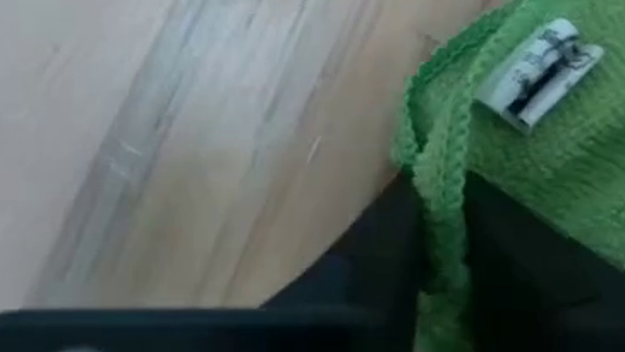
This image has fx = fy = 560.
(1) Suppose a camera move to centre the small white tag seen at <553, 60> is too large. Which side of centre will the small white tag seen at <553, 60> end up on, right or left?
Solution: left
(2) To get the small white tag seen at <553, 60> out of the picture by the shortest sideways route, do I slide it left or right?
Solution: right
